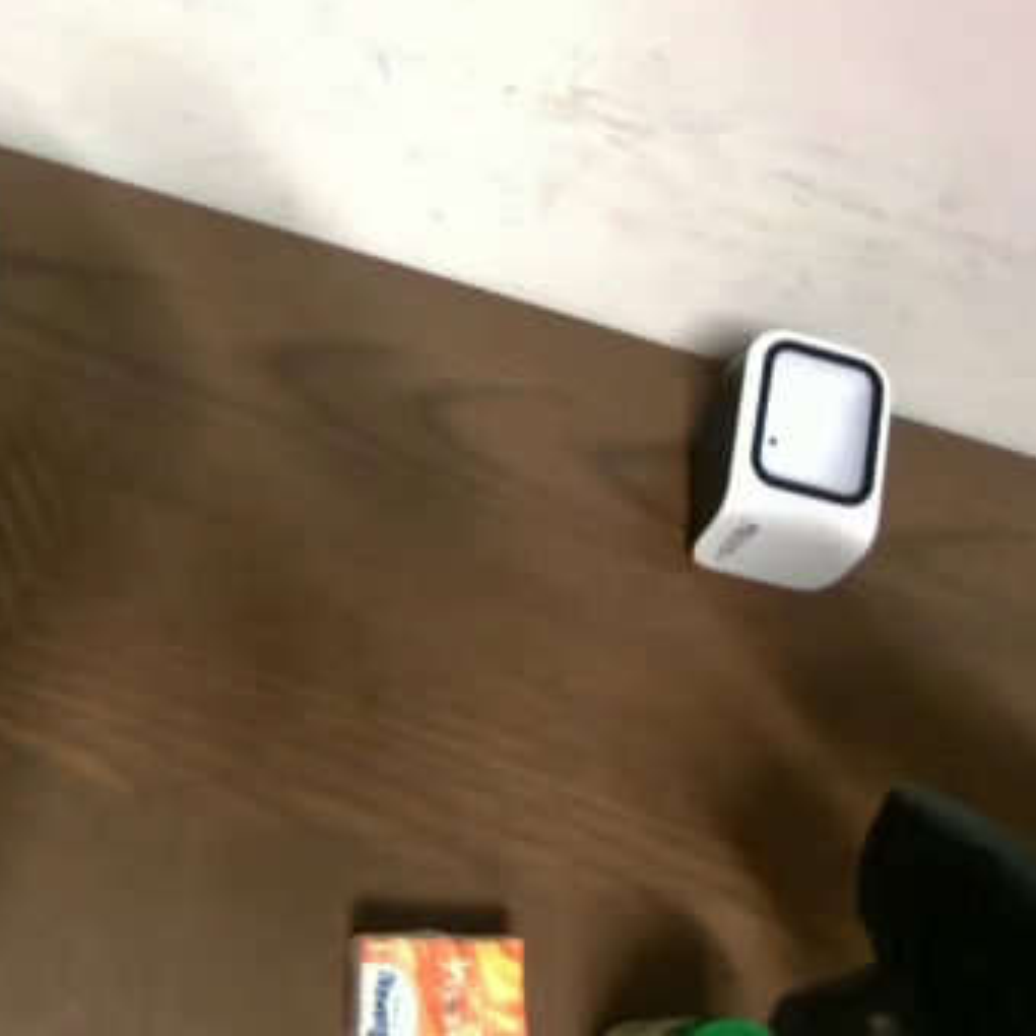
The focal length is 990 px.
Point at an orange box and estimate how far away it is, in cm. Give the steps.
Pixel: (443, 985)
Endpoints: (354, 985), (522, 985)
Size in the image = 522 − 354 = 168 px
Actual size ≈ 7.1 cm
Distance = focal length × actual size / size in the image = 990 × 7.1 / 168 = 41.8 cm
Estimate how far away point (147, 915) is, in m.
0.421
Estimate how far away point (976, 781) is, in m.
0.538
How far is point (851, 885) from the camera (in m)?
0.495
